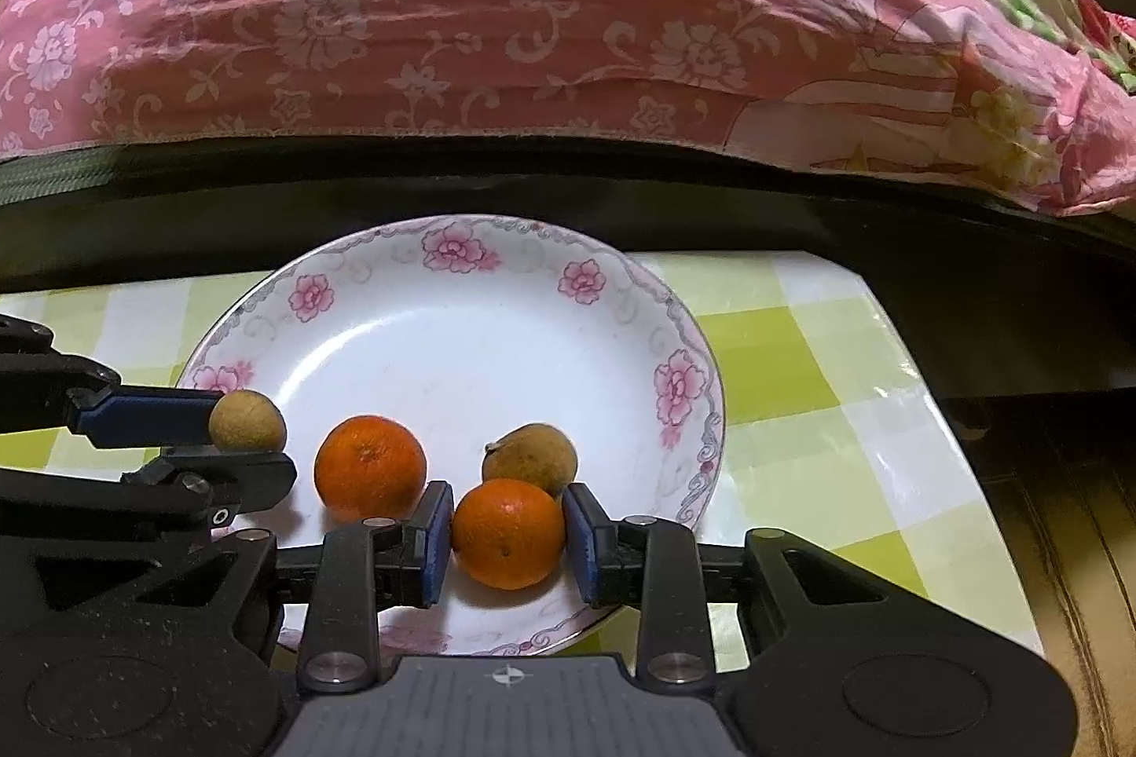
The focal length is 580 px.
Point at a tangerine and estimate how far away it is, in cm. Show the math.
Position in the image: (506, 526)
Edges: (489, 586), (526, 482)
Span in pixels = √((526 − 489)² + (586 − 482)²) = 110 px
Physical span ≈ 2.6 cm
Distance from the camera = focal length × physical span ÷ span in pixels = 580 × 2.6 ÷ 110 = 13.7 cm
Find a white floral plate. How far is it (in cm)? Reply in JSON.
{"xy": [467, 330], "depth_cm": 22.9}
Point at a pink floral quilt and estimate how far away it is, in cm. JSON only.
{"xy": [501, 16], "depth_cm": 21.1}
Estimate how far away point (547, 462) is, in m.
0.165
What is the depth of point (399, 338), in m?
0.228
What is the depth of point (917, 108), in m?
0.216
